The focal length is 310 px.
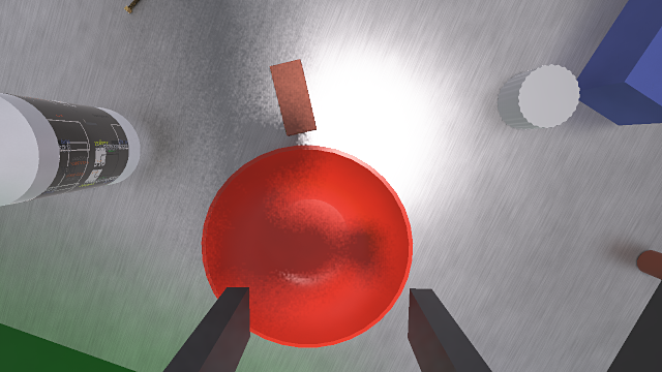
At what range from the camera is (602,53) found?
0.24 m

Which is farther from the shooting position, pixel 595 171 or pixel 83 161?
pixel 595 171

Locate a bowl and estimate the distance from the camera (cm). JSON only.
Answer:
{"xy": [308, 244], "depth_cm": 26.5}

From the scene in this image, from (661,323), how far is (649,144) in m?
1.29

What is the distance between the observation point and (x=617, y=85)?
212 millimetres

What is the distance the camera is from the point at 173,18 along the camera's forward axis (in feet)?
0.79

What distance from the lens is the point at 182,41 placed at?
245 mm

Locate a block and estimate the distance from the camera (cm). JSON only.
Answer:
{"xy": [293, 97], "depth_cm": 23.5}

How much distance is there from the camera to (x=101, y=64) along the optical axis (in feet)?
0.81

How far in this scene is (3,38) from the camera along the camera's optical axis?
243mm

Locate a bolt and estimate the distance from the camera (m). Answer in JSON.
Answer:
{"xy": [131, 6], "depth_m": 0.238}

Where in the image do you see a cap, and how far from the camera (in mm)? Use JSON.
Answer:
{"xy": [539, 98], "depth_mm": 226}

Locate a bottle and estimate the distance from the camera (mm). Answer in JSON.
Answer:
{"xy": [61, 148], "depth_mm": 180}

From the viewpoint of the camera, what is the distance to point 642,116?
22.8 cm

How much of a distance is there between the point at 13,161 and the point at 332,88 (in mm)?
200

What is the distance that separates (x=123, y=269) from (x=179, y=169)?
10.4 centimetres

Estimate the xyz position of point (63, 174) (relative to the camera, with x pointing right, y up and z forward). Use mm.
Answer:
(-162, 7, 186)

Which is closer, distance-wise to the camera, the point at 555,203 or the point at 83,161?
the point at 83,161

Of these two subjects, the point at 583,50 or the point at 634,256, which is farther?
the point at 634,256

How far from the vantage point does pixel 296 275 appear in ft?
0.88

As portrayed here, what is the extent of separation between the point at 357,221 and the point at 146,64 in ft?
0.70

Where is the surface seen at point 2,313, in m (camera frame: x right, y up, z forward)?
(-0.294, -0.115, 0.276)
